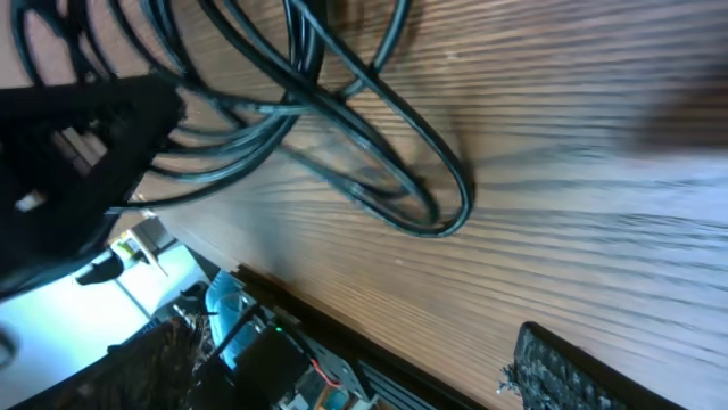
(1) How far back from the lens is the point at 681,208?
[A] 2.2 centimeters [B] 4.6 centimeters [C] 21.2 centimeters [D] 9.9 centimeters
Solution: [D] 9.9 centimeters
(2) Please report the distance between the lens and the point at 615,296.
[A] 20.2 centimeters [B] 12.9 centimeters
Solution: [B] 12.9 centimeters
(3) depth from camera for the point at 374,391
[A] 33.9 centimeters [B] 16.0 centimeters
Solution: [A] 33.9 centimeters
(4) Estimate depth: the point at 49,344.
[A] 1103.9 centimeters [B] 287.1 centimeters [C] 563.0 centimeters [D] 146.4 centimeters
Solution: [B] 287.1 centimeters
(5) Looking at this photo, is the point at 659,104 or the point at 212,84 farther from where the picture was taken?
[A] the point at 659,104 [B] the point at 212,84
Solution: [B] the point at 212,84
